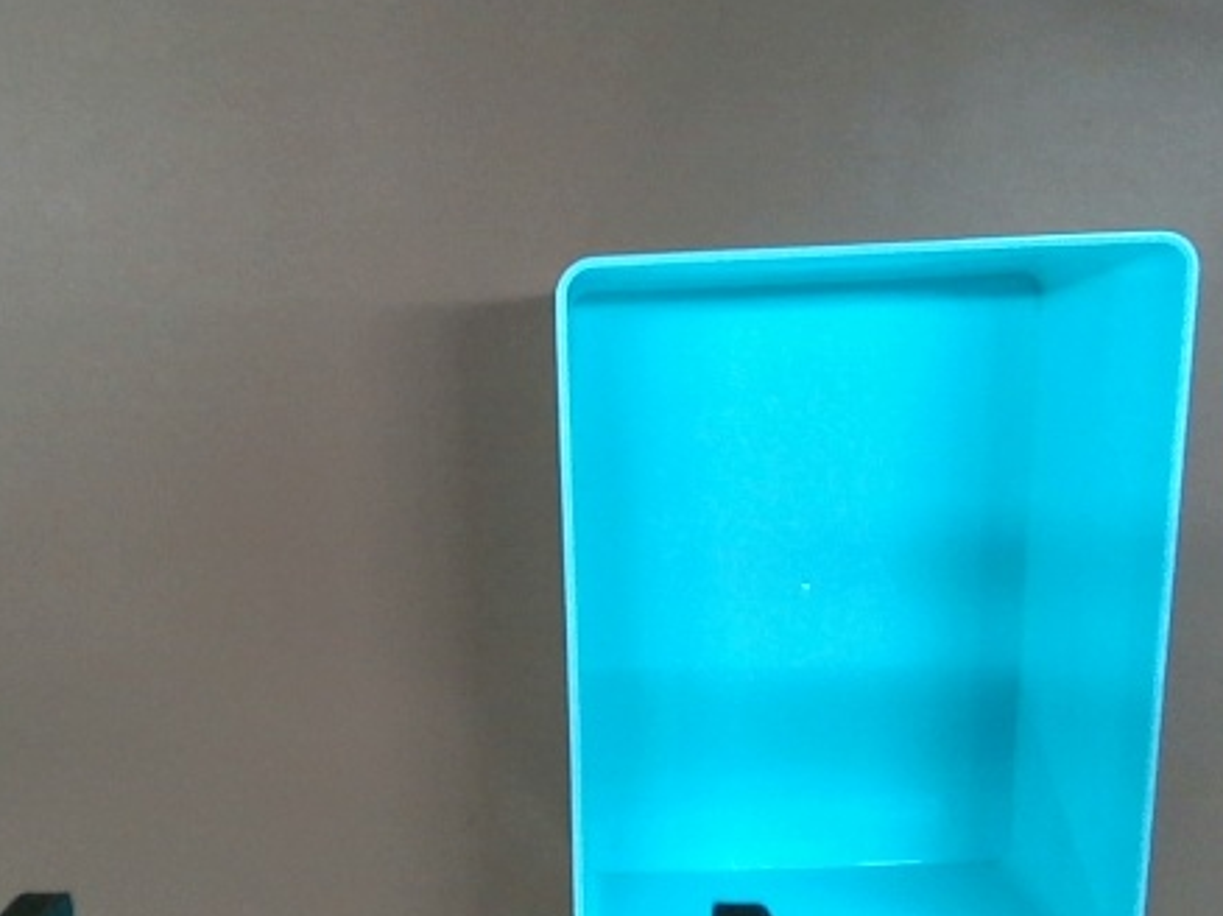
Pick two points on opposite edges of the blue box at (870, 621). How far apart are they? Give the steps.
Actual span ≈ 25.5 cm
Edge pixels: (569, 631), (1169, 613)
Span in pixels = √((1169 - 569)² + (631 - 613)²) = 600 px
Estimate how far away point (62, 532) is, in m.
0.536
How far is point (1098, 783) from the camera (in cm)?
47.2
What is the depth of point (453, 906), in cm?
56.8
